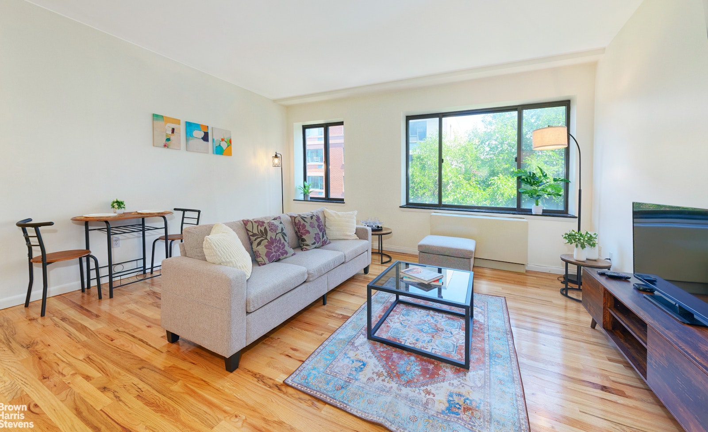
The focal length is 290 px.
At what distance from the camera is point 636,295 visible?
1811 mm

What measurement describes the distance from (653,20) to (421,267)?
104 inches

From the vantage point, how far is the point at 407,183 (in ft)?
16.0

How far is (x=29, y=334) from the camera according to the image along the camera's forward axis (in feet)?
7.23

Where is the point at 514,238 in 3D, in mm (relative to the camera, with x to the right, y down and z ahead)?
(2105, 302, 3779)

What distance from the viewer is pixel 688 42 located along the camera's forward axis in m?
1.78

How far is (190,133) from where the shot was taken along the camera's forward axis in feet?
13.3

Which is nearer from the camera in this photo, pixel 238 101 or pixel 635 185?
pixel 635 185

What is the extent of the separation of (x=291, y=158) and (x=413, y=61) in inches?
119

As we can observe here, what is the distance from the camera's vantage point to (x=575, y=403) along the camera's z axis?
1545mm

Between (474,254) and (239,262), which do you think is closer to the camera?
(239,262)

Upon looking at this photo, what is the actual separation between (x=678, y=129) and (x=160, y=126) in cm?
497

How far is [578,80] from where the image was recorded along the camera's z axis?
3537mm

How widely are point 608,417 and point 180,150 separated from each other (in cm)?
483

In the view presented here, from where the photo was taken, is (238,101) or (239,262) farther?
(238,101)

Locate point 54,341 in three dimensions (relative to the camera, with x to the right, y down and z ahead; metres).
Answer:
(-2.20, 0.92, 2.12)

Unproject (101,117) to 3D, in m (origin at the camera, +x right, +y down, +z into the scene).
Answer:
(-2.76, -1.08, 3.15)

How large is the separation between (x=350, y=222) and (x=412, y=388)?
210cm

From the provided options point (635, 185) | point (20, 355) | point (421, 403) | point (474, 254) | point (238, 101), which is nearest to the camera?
point (421, 403)

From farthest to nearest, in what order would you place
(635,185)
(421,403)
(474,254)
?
1. (474,254)
2. (635,185)
3. (421,403)

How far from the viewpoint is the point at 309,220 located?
319cm

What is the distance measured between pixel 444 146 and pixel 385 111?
3.66ft

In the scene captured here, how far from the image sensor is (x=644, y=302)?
1.71 metres
